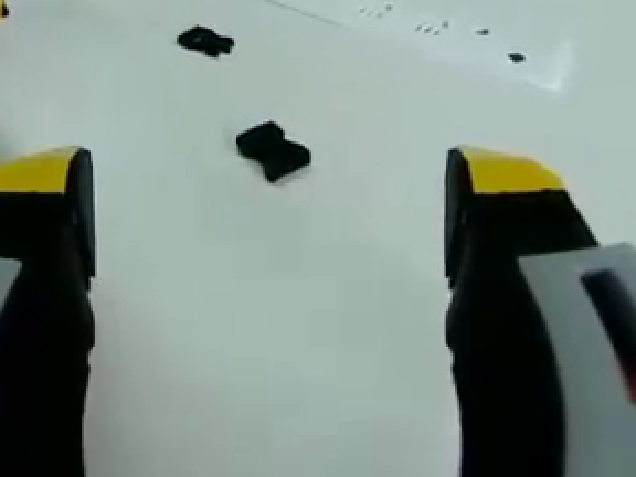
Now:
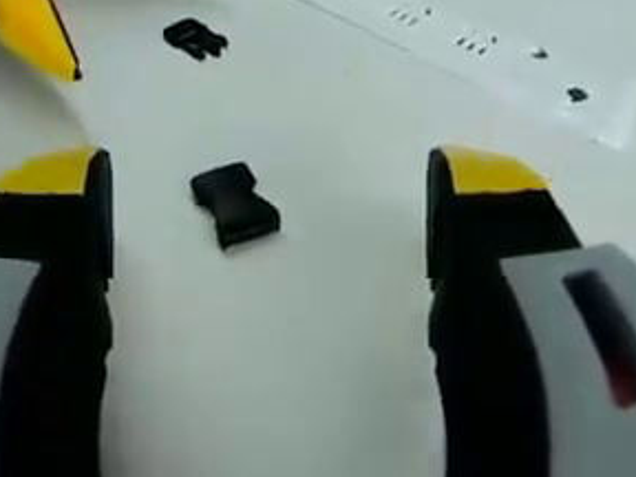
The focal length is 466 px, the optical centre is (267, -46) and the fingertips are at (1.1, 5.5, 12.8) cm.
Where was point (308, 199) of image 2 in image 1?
[300, 171]
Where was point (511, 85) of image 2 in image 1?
[457, 53]
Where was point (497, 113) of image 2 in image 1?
[445, 74]
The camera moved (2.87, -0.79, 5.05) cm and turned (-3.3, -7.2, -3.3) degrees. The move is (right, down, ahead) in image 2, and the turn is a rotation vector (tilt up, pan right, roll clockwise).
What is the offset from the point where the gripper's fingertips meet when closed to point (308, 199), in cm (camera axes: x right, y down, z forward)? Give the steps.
Same point in image 1: (300, 171)
Lens distortion: too large to triangulate
Depth by eye ≈ 13.5 cm
Right of the camera ≈ 1.3 cm
Down from the camera ≈ 7.9 cm
From the fingertips = (right, down, depth) - fingertips = (1.3, 7.9, 13.5) - (1.1, 5.5, 12.8) = (0.2, 2.4, 0.7) cm
Would the fingertips close on that exact spot? no
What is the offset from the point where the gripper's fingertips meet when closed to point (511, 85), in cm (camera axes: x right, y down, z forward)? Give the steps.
Same point in image 1: (457, 53)
Lens distortion: too large to triangulate
Depth by eye ≈ 18.2 cm
Right of the camera ≈ 10.9 cm
Down from the camera ≈ 5.9 cm
From the fingertips = (right, down, depth) - fingertips = (10.9, 5.9, 18.2) - (1.1, 5.5, 12.8) = (9.8, 0.4, 5.4) cm
Would the fingertips close on that exact spot? no
